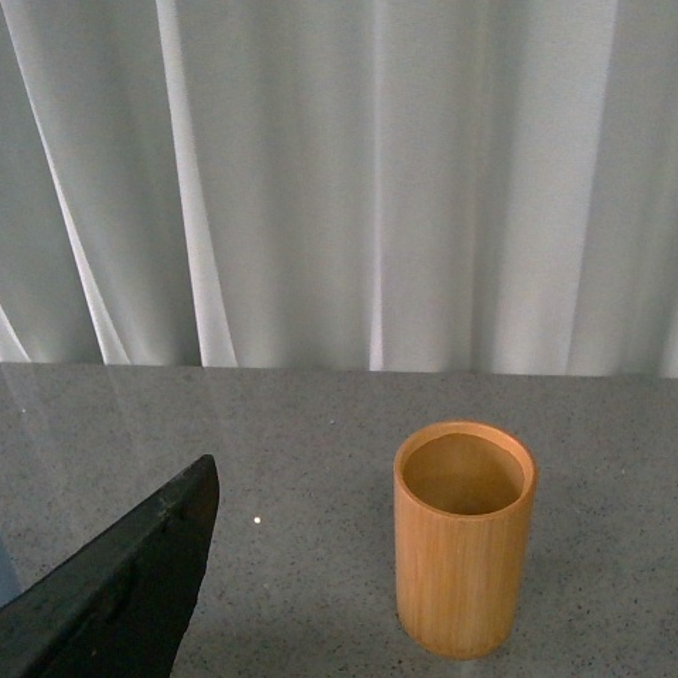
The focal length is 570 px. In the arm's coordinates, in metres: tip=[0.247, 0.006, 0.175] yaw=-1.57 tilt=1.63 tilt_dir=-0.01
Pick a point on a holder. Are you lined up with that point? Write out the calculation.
Holder: at (462, 537)
Where the gripper would land if lowered vertically: below the picture
Error right in the picture ≈ 0.025 m
Error up in the picture ≈ 0.143 m
Picture right, in the arm's axes = (cos(yaw), sin(yaw)) = (cos(-1.57), sin(-1.57)) = (0.001, -1.000)
Picture up, in the arm's axes = (-sin(yaw), cos(yaw)) = (1.000, 0.001)
Move = error right * picture right + error up * picture up = 0.025 * (0.001, -1.000) + 0.143 * (1.000, 0.001) = (0.143, -0.025) m
Target = tip + move = (0.247, 0.006) + (0.143, -0.025) = (0.390, -0.019) m
Distance to move = sqrt(0.143^2 + (-0.025)^2) = 0.145 m
Lined up (within 0.02 m)? 0.145 >= 0.02, so no
